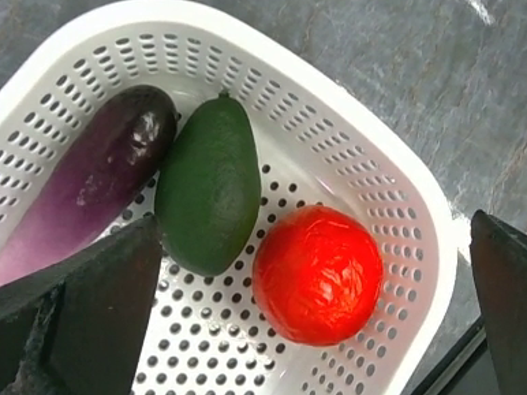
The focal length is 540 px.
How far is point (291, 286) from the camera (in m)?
0.284
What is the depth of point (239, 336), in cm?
33.9
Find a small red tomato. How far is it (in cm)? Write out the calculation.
Pixel: (317, 269)
Edge pixels: (287, 338), (347, 217)
Size in pixels = sqrt((347 - 287)**2 + (338 - 217)**2) = 135 px
Real size ~ 7.4 cm
Distance from the camera = focal length * real size / size in pixels = 540 * 7.4 / 135 = 29.6 cm
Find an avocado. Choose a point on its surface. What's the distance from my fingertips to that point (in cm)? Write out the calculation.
Where the fingertips would meet: pixel (314, 228), depth ~ 14.9 cm
Avocado: pixel (208, 197), depth ~ 27.8 cm
Forward = object depth - fingertip depth = 27.8 - 14.9 = 12.9 cm
Right of the fingertips ~ -5.7 cm
Down from the fingertips ~ 0.0 cm
Straight-line distance = sqrt(forward**2 + right**2 + down**2) = sqrt(12.9**2 + (-5.7)**2 + 0.0**2) = 14.1 cm
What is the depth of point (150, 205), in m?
0.330
